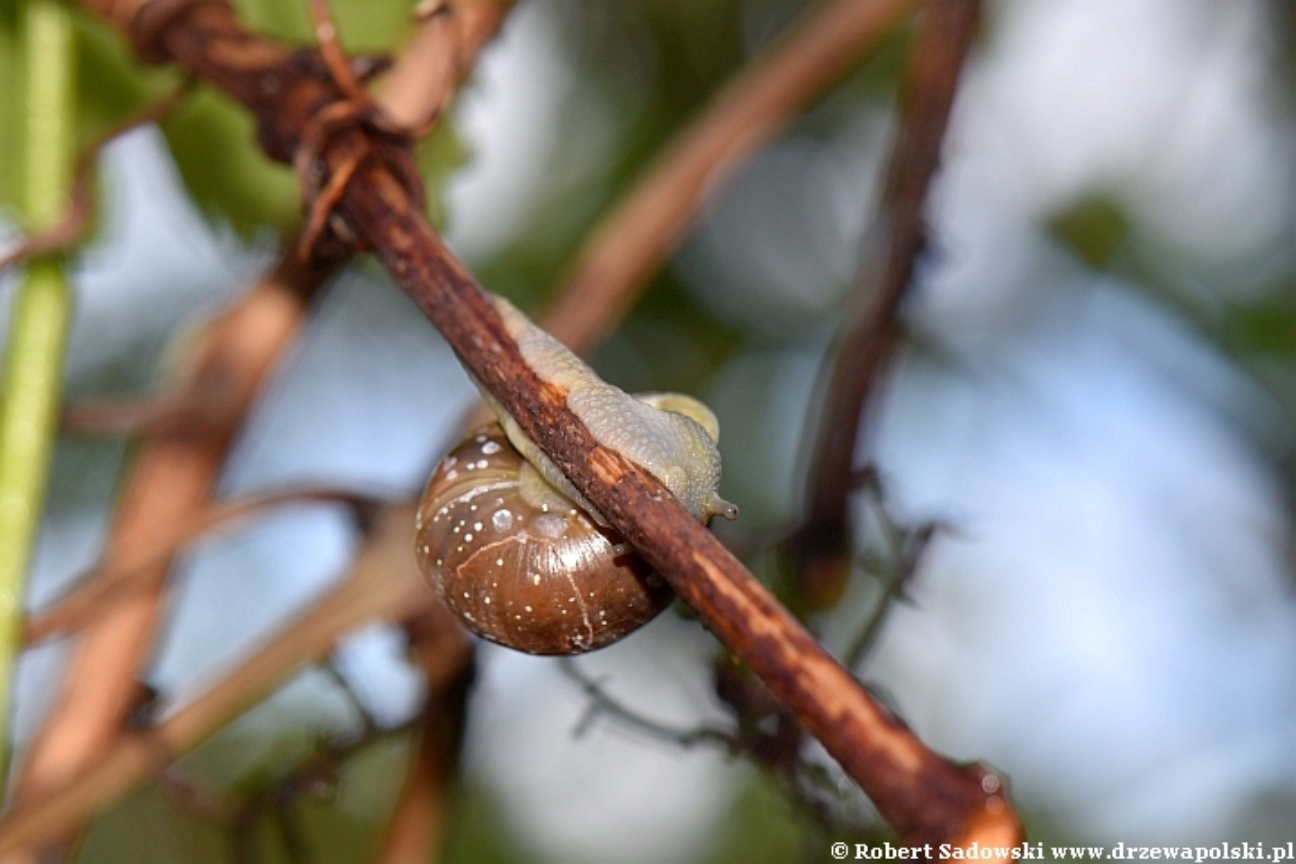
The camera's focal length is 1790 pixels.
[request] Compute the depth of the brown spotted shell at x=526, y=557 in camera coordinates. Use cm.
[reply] 13.0 centimetres
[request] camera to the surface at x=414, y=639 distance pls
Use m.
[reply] 0.164 metres
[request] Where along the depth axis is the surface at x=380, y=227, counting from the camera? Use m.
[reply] 0.125 metres
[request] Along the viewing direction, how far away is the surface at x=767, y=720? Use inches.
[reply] 6.4 inches
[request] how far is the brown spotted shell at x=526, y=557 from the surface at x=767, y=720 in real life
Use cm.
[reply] 4.2 centimetres
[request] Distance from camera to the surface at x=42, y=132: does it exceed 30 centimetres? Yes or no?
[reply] no
